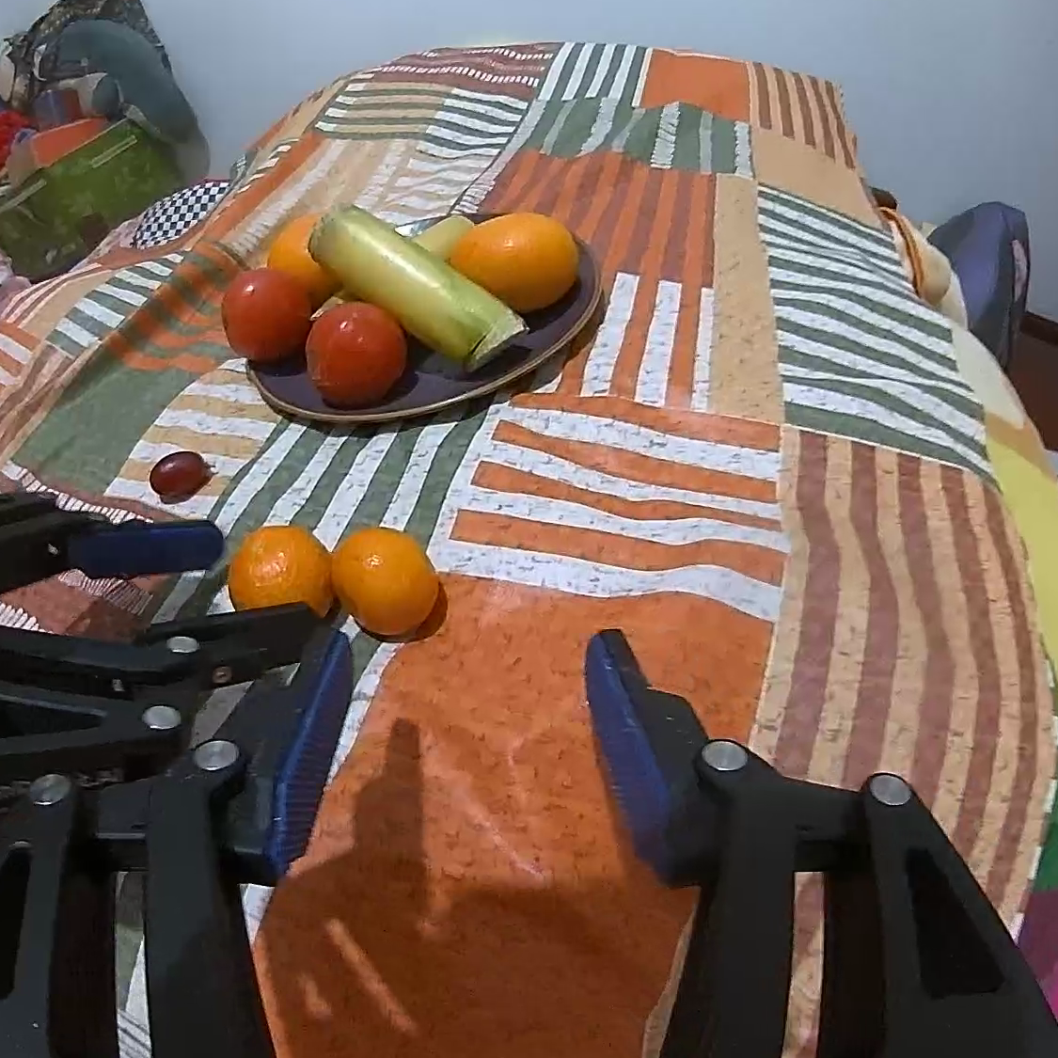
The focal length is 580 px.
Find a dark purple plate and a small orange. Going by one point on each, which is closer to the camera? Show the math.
Dark purple plate: pixel (432, 383), depth: about 26.5 cm
Small orange: pixel (385, 575), depth: about 16.9 cm
Compare the depths: 16.9 < 26.5
Answer: small orange
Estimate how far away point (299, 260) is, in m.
0.29
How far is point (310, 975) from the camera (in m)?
0.11
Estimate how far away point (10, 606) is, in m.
0.21
